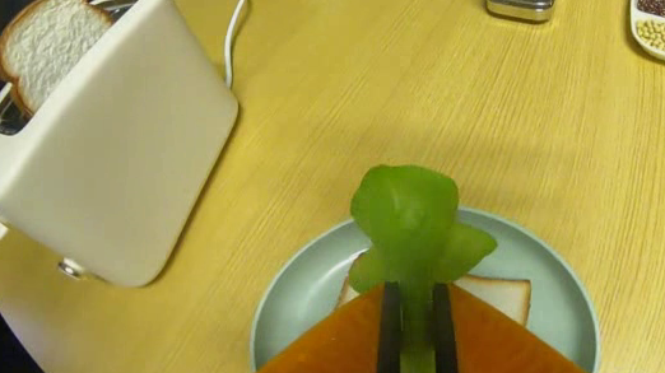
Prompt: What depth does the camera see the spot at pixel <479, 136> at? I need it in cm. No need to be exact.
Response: about 31cm

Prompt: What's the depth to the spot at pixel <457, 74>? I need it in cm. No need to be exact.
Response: about 35cm

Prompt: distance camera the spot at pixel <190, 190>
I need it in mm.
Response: about 332mm

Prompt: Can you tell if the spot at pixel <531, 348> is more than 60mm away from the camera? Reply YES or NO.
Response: YES

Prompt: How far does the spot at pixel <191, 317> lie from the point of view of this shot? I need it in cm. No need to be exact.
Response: about 29cm

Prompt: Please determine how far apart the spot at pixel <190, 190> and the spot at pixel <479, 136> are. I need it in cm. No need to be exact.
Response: about 24cm

